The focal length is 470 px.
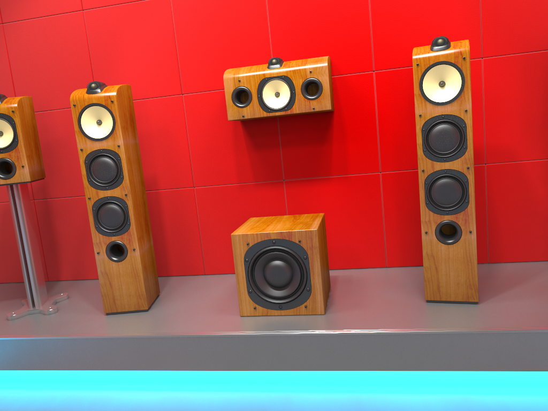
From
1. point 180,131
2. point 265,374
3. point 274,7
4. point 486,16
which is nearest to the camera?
point 265,374

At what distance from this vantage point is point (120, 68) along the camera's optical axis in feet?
8.41

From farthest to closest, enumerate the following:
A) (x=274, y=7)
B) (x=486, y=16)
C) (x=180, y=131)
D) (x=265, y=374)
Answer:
(x=180, y=131), (x=274, y=7), (x=486, y=16), (x=265, y=374)

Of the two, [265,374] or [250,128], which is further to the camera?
[250,128]

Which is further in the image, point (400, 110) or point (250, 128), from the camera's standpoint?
point (250, 128)

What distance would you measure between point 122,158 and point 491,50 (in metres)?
1.76

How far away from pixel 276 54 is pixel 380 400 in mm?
1661

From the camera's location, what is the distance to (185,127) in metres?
2.55

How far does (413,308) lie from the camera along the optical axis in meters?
1.91

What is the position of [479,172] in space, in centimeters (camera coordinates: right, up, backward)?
(100, 16, -232)

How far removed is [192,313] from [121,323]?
12.1 inches

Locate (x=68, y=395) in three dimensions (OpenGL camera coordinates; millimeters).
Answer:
(-864, -801, -1998)

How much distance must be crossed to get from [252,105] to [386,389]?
4.44 feet

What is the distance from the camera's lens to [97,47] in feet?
8.43

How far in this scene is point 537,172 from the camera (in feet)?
7.44

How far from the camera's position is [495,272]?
2247 mm

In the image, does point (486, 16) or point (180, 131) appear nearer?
point (486, 16)

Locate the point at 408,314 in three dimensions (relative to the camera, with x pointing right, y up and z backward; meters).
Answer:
(0.53, -0.43, -1.86)

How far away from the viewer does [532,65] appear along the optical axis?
86.4 inches

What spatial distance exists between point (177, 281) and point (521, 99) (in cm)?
196

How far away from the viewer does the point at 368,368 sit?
1.76 metres

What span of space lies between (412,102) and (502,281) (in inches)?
36.7

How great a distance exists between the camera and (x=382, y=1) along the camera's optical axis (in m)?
2.27
